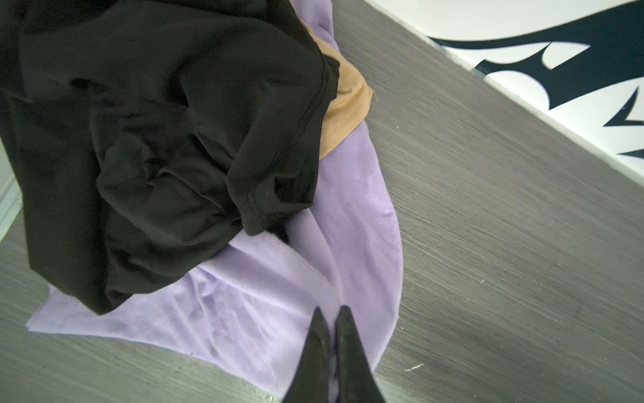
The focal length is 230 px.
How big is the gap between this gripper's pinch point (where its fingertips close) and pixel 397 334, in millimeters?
202

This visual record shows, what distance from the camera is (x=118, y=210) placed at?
0.588 feet

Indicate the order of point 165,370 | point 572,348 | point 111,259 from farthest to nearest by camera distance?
1. point 572,348
2. point 165,370
3. point 111,259

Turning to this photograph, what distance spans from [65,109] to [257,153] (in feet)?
0.49

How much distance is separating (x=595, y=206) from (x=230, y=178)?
1.488ft

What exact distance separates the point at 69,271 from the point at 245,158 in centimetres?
16.6

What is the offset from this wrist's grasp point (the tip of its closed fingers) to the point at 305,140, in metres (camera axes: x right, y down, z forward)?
(-0.018, -0.091, 0.088)

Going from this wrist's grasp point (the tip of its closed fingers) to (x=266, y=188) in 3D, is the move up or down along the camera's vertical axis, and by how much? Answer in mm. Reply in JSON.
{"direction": "up", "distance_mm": 54}

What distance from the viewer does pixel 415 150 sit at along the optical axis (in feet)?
0.89

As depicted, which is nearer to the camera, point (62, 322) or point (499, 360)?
point (62, 322)

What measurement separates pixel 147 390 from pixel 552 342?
1.506ft

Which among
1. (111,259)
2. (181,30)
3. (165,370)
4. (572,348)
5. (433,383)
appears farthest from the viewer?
(572,348)

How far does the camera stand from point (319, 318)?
0.08 meters

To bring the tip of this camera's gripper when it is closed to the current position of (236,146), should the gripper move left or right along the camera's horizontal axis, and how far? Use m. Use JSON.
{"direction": "left", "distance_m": 0.070}

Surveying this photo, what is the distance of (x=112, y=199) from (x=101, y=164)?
2.7cm

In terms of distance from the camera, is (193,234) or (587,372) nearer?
(193,234)

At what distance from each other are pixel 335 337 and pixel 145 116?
8.08 inches

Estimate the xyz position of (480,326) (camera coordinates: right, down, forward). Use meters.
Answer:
(0.179, 0.148, 0.268)

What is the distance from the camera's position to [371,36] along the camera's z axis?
0.890ft

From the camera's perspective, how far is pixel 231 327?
20.0 centimetres

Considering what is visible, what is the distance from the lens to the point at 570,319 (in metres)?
0.29

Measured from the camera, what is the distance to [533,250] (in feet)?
0.94

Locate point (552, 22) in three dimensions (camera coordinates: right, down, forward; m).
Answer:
(0.226, -0.162, 0.227)

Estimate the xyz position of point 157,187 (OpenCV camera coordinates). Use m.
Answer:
(-0.136, -0.004, 0.178)

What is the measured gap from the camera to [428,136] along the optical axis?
27.4 centimetres

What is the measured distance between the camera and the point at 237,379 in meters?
0.23
